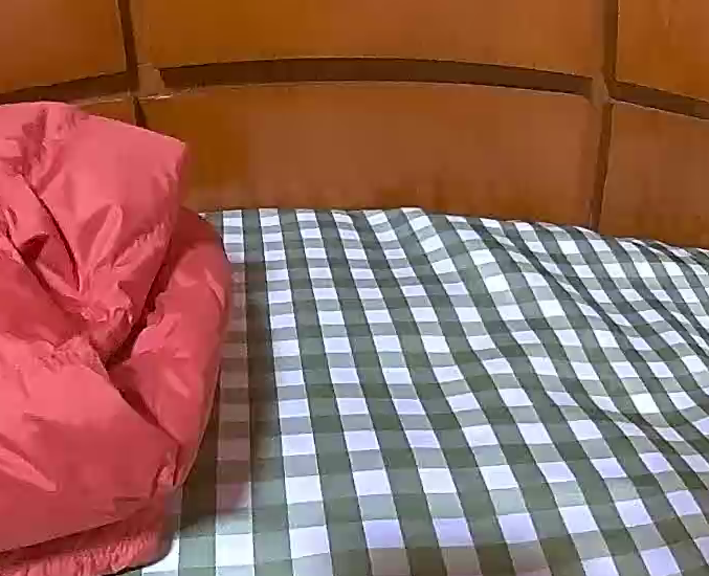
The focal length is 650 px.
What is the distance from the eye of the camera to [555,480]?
0.273 meters

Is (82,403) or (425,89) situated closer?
(82,403)

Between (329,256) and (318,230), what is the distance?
0.043 metres

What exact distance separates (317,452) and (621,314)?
269 millimetres

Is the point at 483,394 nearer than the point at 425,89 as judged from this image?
Yes

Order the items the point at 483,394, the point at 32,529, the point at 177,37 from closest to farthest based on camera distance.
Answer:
the point at 32,529 → the point at 483,394 → the point at 177,37

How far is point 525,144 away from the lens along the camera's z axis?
0.576 m

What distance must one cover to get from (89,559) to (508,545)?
0.530 feet

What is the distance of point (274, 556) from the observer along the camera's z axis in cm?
22.4

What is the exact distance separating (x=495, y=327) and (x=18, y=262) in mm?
280

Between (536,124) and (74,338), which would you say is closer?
(74,338)

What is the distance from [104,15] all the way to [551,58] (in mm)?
377

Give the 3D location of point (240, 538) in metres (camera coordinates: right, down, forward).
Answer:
(-0.042, 0.096, 0.231)

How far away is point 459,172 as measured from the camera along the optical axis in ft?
1.891

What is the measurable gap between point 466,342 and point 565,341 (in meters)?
0.065

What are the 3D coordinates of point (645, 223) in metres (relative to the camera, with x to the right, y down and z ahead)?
(0.302, -0.080, 0.620)

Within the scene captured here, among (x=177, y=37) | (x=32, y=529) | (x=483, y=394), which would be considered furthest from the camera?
(x=177, y=37)

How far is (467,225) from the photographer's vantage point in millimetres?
499

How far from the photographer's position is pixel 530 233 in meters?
0.512

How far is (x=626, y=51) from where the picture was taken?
1.808 ft

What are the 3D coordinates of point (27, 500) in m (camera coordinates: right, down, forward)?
(-0.097, 0.062, 0.167)

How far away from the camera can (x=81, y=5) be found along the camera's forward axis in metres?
0.452

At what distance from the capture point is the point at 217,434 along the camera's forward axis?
0.944 ft
